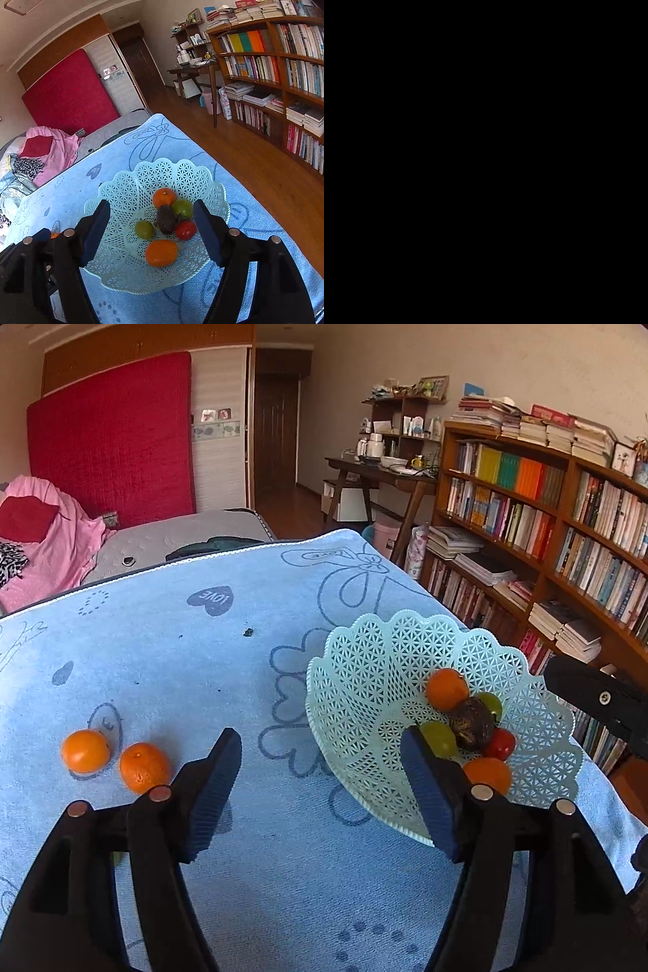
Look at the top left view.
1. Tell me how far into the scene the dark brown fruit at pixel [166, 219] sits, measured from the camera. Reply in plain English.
It's roughly 7.5 inches from the lens.
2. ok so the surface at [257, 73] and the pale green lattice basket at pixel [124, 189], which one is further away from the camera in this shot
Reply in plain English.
The surface at [257, 73] is more distant.
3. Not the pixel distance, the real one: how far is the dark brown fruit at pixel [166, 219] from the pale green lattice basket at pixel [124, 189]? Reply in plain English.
Straight line: 4.5 inches.
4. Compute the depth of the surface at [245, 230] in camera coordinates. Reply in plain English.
Roughly 6.7 inches.
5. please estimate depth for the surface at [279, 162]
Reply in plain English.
I'd estimate 40.3 inches.
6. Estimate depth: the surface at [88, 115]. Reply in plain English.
108.6 inches.
